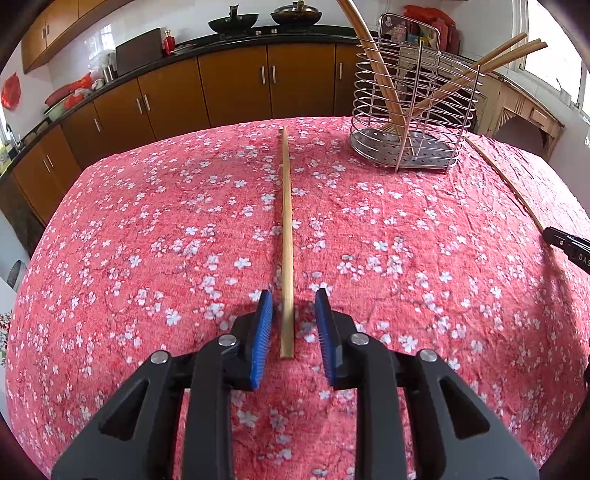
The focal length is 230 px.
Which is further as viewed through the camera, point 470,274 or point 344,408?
point 470,274

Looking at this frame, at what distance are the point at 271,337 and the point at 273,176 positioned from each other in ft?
0.468

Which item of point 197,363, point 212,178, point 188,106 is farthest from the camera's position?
point 188,106

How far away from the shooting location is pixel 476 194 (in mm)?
192

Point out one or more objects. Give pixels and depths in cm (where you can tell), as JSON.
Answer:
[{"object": "wire utensil holder", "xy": [424, 148]}, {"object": "red flowered tablecloth", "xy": [148, 259], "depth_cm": 14.7}, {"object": "long wooden chopstick", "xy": [287, 240], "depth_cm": 15.2}]

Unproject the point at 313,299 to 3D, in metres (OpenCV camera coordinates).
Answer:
(0.011, 0.034, 0.129)

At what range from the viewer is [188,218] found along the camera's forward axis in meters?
0.173

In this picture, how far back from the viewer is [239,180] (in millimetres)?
202

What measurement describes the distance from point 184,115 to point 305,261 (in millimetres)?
1349

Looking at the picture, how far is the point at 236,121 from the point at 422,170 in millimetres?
1249

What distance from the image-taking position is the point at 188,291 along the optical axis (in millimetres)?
132

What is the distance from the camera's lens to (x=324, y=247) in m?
0.151

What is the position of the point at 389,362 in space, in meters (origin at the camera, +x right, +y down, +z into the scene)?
(0.031, 0.040, 0.063)

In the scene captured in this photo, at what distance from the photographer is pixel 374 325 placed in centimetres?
11.7

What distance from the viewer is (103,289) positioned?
129 millimetres

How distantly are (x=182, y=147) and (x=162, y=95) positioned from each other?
113.5 cm

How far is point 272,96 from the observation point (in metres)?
1.097

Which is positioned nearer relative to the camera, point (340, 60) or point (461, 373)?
point (461, 373)
